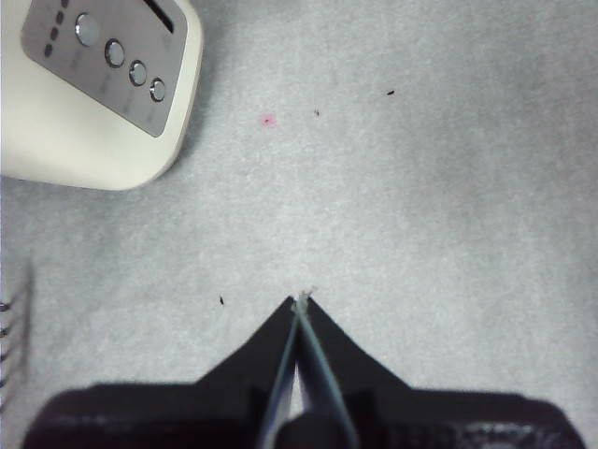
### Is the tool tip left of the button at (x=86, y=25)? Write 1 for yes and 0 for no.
0

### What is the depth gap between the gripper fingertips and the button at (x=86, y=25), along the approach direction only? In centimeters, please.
About 9.5 centimeters.

